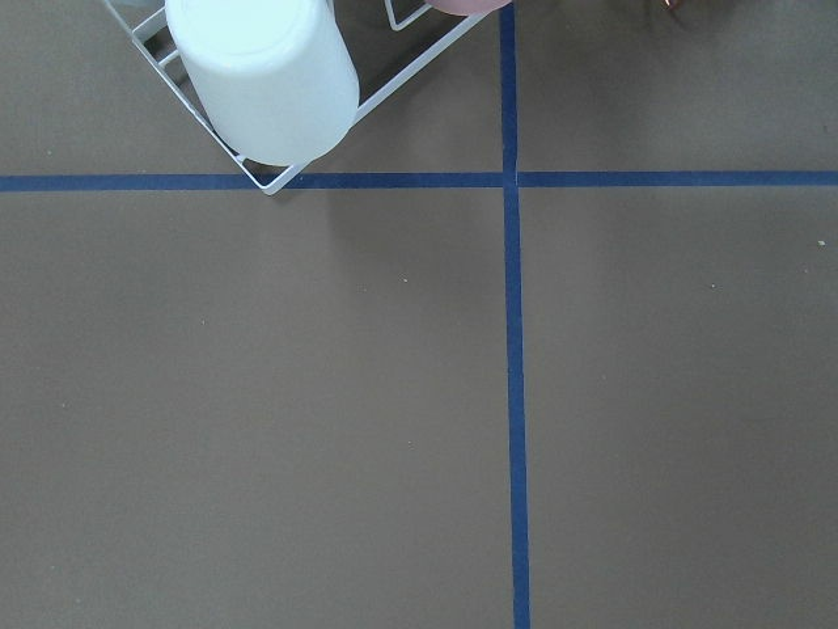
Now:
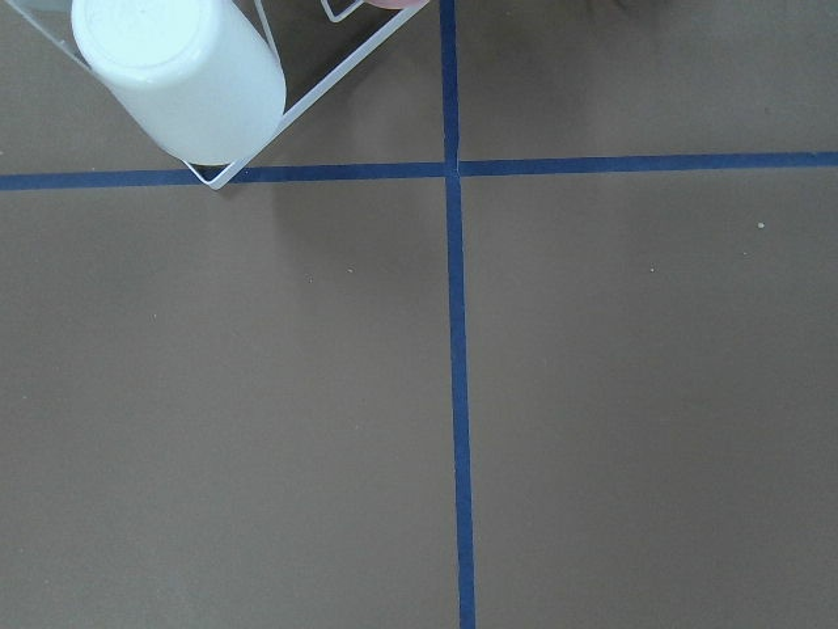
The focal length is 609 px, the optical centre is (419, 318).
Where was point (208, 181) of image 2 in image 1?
[264, 185]
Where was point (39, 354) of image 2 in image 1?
[81, 359]
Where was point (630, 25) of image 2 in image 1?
[690, 41]
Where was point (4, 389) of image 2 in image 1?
[43, 395]
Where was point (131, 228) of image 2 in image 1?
[181, 232]
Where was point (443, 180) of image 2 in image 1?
[501, 190]
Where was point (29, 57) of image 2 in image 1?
[83, 57]
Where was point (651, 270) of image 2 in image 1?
[711, 287]
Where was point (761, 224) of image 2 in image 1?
[822, 243]
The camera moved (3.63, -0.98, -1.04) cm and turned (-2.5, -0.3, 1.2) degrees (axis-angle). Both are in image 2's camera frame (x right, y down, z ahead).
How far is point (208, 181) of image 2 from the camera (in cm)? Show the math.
In image 1: (264, 185)
Lens distortion: small
Corrected for the turn = (264, 185) rotated by (2.5, 0.3, -1.2) degrees = (263, 160)
Parallax in x = 263 - 208 = 55 px
Pixels from centre = 263 - 419 = -156 px
Depth = (focal length * move right - pixels from centre * move ahead) / parallax = (609 * 3.63 - (-156) * (-1.04)) / 55 = (2210.67 - 162.24) / 55 = 2048.43 / 55 = 37.2 cm
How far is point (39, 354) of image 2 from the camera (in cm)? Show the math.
In image 1: (81, 359)
Lens distortion: small
Corrected for the turn = (81, 359) rotated by (2.5, 0.3, -1.2) degrees = (87, 339)
Parallax in x = 87 - 39 = 48 px
Pixels from centre = 87 - 419 = -332 px
Depth = (focal length * move right - pixels from centre * move ahead) / parallax = (609 * 3.63 - (-332) * (-1.04)) / 48 = (2210.67 - 345.28) / 48 = 1865.39 / 48 = 38.9 cm
